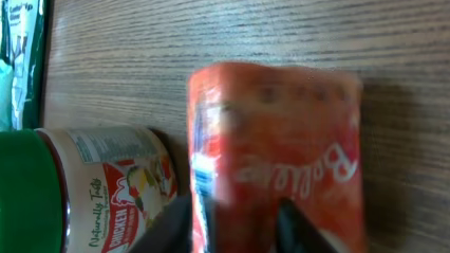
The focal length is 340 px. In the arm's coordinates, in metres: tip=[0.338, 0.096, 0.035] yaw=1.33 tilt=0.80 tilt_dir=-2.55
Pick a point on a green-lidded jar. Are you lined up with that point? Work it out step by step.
Green-lidded jar: pixel (5, 186)
Spot straight below the gripper: (232, 213)
Error right in the image: about -0.080 m
Error up in the image: about 0.001 m
Image right, in the arm's axes = (cos(yaw), sin(yaw)) = (cos(1.33), sin(1.33)) = (0.238, 0.971)
Image up, in the arm's axes = (-sin(yaw), cos(yaw)) = (-0.971, 0.238)
Move = error right * image right + error up * image up = -0.080 * (0.238, 0.971) + 0.001 * (-0.971, 0.238) = (-0.020, -0.077) m
Target = tip + move = (0.338, 0.096) + (-0.020, -0.077) = (0.318, 0.019) m
Length of the move = sqrt((-0.020)^2 + (-0.077)^2) = 0.080 m
Lined up (within 0.02 m)? 0.080 >= 0.02, so no
